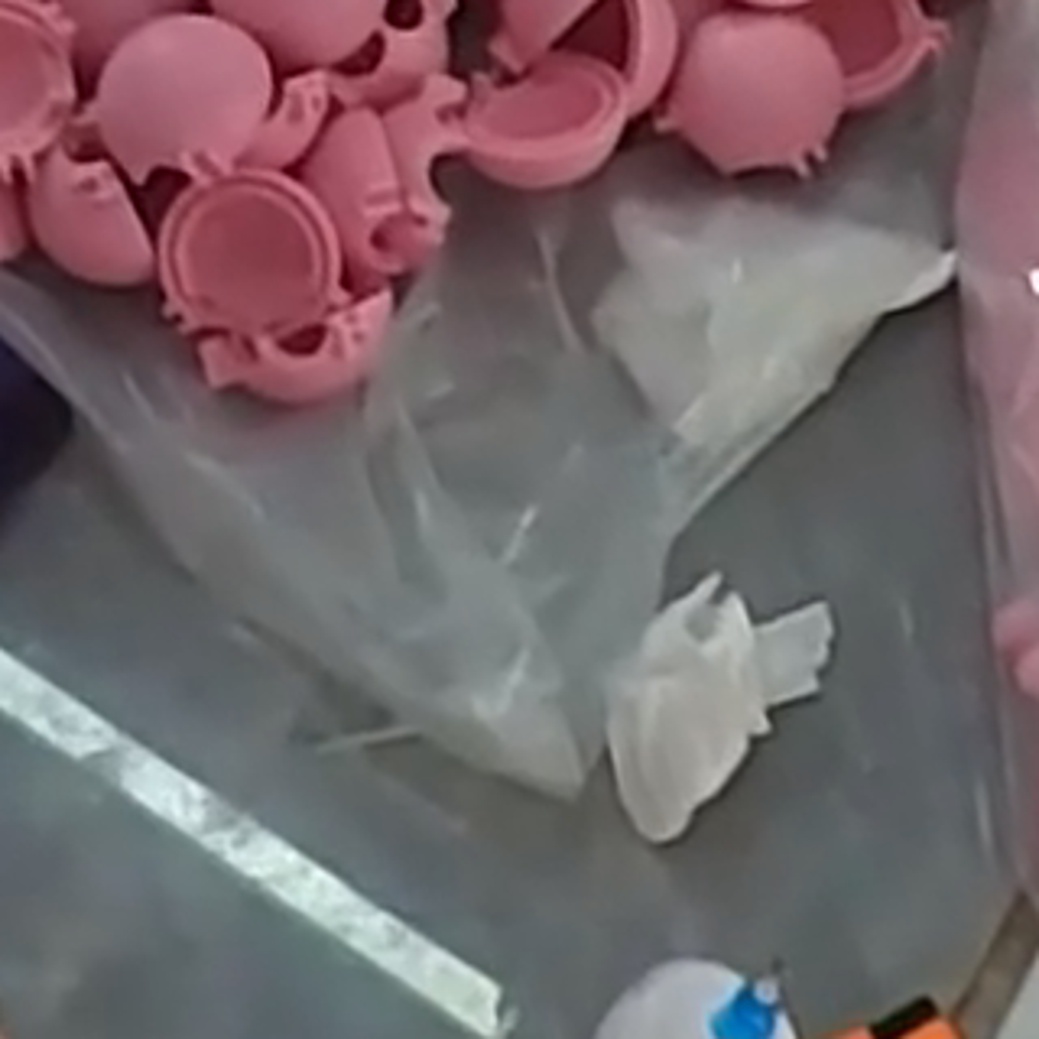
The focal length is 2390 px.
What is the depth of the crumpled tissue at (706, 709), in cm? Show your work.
Edges: (821, 601), (625, 811)
Actual size: about 4.4 cm
Size in pixels = sqrt((821 - 625)^2 + (811 - 601)^2) = 287 px
Distance = focal length * actual size / size in pixels = 2390 * 4.4 / 287 = 36.6 cm
